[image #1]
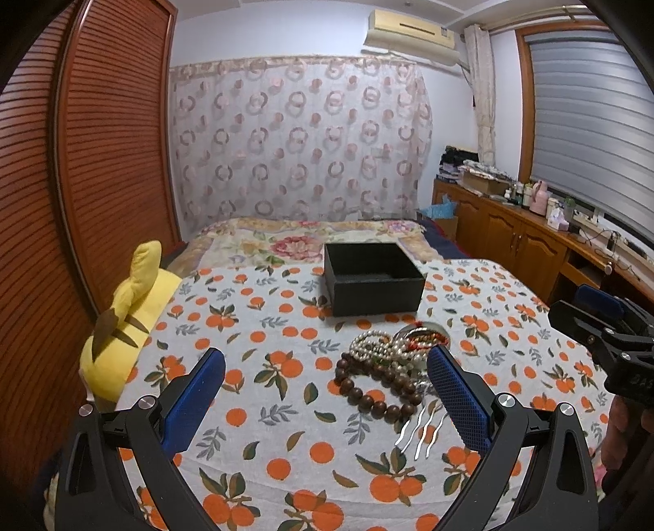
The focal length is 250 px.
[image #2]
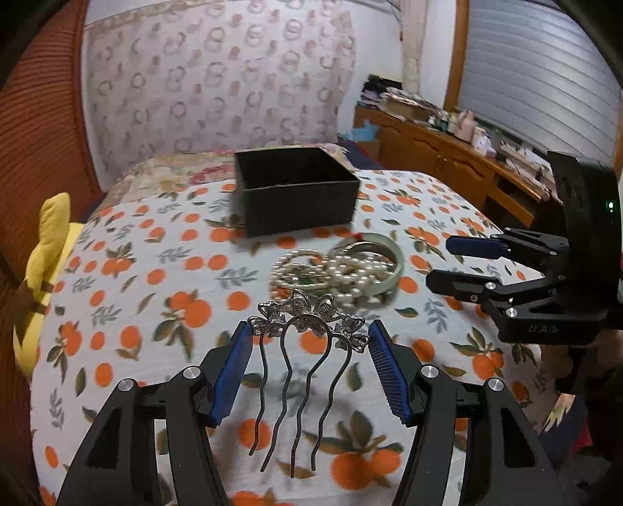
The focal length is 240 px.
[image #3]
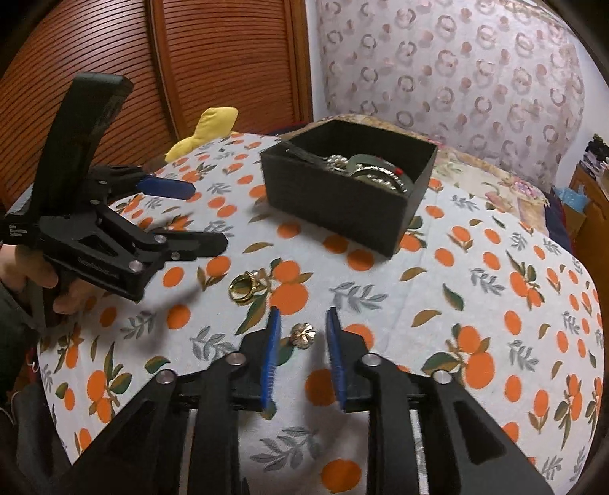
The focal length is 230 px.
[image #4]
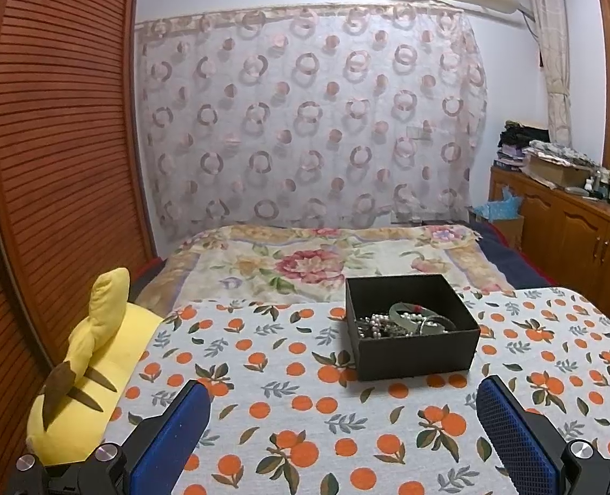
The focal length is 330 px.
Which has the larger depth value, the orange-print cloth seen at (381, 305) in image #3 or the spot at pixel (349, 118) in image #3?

That's the spot at pixel (349, 118) in image #3.

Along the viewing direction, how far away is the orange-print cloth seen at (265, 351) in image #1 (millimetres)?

The orange-print cloth seen at (265, 351) in image #1 sits about 285 mm away.

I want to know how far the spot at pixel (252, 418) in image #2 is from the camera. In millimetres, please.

The camera is 125 mm from the spot at pixel (252, 418) in image #2.

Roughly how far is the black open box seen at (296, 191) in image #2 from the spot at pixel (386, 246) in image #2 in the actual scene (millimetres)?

Around 104 mm, point to point.

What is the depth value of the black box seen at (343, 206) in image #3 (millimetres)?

167 mm from the camera.

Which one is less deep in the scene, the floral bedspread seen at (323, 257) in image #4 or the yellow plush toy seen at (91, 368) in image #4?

That's the yellow plush toy.

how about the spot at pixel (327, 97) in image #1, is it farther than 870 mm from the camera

Yes.

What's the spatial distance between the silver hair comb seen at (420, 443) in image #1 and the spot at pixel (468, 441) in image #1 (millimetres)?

Roughly 159 mm.

